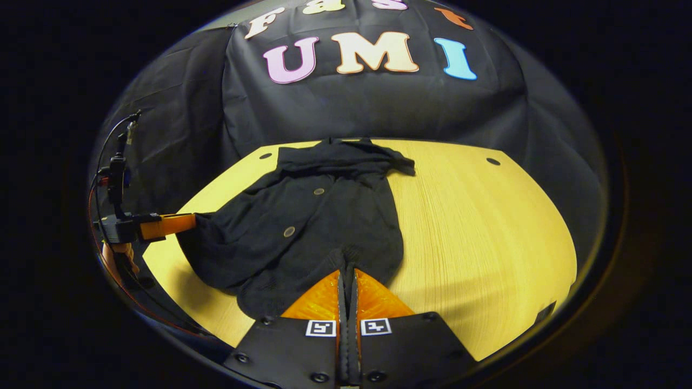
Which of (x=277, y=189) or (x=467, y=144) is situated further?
(x=467, y=144)

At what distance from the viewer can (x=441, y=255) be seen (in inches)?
8.41

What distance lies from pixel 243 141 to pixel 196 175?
0.388m

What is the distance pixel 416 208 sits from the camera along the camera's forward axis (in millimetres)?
296

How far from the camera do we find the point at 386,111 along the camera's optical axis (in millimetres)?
634

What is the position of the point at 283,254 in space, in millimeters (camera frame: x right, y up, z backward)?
(-86, -72, -245)

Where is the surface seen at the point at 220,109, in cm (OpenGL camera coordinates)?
(-68.4, 65.0, -66.7)

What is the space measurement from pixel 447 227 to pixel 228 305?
36.3cm

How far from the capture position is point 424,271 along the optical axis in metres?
0.201

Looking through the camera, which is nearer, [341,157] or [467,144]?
[341,157]

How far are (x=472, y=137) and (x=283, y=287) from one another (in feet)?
3.133

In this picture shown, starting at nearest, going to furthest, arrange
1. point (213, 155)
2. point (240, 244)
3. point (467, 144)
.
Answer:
point (240, 244) < point (467, 144) < point (213, 155)

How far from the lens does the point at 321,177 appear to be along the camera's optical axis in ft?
1.298

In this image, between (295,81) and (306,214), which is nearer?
(306,214)

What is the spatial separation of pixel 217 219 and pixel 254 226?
0.118 meters

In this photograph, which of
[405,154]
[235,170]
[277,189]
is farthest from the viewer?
[235,170]

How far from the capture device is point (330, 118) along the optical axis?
2.307 ft

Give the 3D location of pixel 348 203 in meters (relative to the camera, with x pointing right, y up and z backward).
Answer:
(0.012, 0.017, -0.314)

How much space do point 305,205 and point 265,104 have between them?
742 mm

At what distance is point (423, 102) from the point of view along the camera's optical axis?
56.4cm

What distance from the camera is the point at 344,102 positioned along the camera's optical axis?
63.6cm

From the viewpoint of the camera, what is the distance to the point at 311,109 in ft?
2.225

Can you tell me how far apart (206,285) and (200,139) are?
3.166 ft
